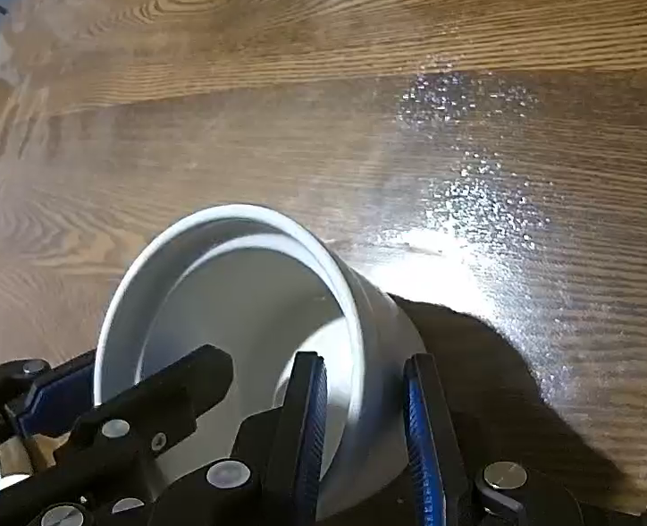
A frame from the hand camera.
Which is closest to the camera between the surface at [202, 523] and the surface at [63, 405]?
The surface at [202, 523]
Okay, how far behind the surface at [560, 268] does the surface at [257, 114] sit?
8.3 cm
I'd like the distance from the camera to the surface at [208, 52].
26.8 cm
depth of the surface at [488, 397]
15.1 cm
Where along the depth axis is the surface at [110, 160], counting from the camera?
28.7 cm
